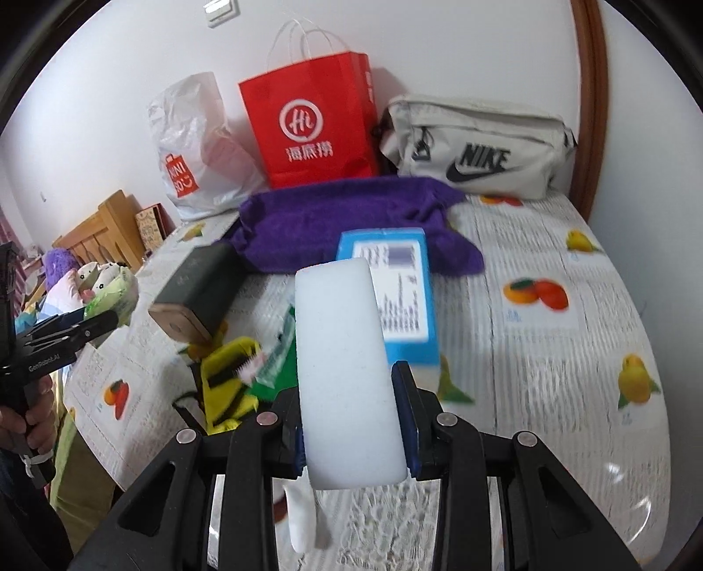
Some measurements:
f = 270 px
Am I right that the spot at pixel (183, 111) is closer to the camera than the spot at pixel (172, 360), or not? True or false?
False

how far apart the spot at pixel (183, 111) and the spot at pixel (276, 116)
Approx. 7.7 inches

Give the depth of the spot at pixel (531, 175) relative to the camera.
Approx. 14.4 inches

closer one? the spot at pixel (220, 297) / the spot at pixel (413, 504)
The spot at pixel (413, 504)

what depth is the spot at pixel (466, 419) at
Approx. 7.4 inches

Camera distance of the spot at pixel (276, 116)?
Approx. 16.1 inches

